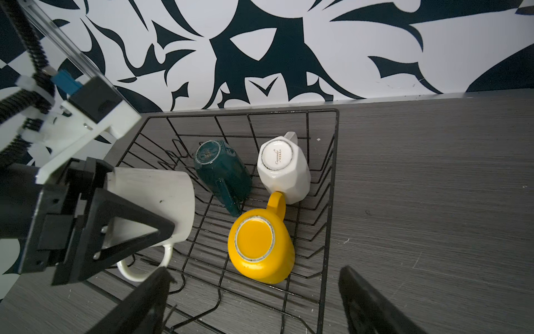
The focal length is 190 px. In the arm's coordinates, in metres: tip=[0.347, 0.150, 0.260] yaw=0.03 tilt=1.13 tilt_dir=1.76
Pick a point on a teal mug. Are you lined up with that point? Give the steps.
Teal mug: at (219, 167)
Going straight down, the gripper lands at: (305, 302)
Error right in the image ≈ -0.094 m
Error up in the image ≈ 0.166 m
Image right, in the arm's axes = (cos(yaw), sin(yaw)) = (cos(0.03), sin(0.03)) = (1.000, 0.030)
Image up, in the arm's axes = (-sin(yaw), cos(yaw)) = (-0.030, 1.000)
Move = error right * image right + error up * image up = -0.094 * (1.000, 0.030) + 0.166 * (-0.030, 1.000) = (-0.099, 0.163) m
Goal = tip + move = (0.347, 0.150) + (-0.099, 0.163) = (0.248, 0.313) m
Length of the move = sqrt((-0.099)^2 + 0.163^2) = 0.191 m
Lined up (within 0.02 m)? 0.191 >= 0.02, so no
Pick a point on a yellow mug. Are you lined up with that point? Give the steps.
Yellow mug: at (260, 245)
Going straight down, the gripper lands at: (305, 302)
Error right in the image ≈ -0.033 m
Error up in the image ≈ 0.049 m
Image right, in the arm's axes = (cos(yaw), sin(yaw)) = (cos(0.03), sin(0.03)) = (1.000, 0.030)
Image up, in the arm's axes = (-sin(yaw), cos(yaw)) = (-0.030, 1.000)
Move = error right * image right + error up * image up = -0.033 * (1.000, 0.030) + 0.049 * (-0.030, 1.000) = (-0.034, 0.048) m
Goal = tip + move = (0.347, 0.150) + (-0.034, 0.048) = (0.313, 0.198) m
Length of the move = sqrt((-0.034)^2 + 0.048^2) = 0.059 m
Lined up (within 0.02 m)? 0.059 >= 0.02, so no
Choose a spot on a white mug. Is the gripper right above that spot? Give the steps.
White mug: at (282, 164)
Going straight down, the gripper lands at: (305, 302)
Error right in the image ≈ 0.007 m (measured in the arm's xy plane; from this camera angle, the point appears left of the landing spot)
Error up in the image ≈ 0.144 m
Image right, in the arm's axes = (cos(yaw), sin(yaw)) = (cos(0.03), sin(0.03)) = (1.000, 0.030)
Image up, in the arm's axes = (-sin(yaw), cos(yaw)) = (-0.030, 1.000)
Move = error right * image right + error up * image up = 0.007 * (1.000, 0.030) + 0.144 * (-0.030, 1.000) = (0.003, 0.144) m
Goal = tip + move = (0.347, 0.150) + (0.003, 0.144) = (0.350, 0.294) m
Length of the move = sqrt(0.003^2 + 0.144^2) = 0.144 m
Lined up (within 0.02 m)? 0.144 >= 0.02, so no
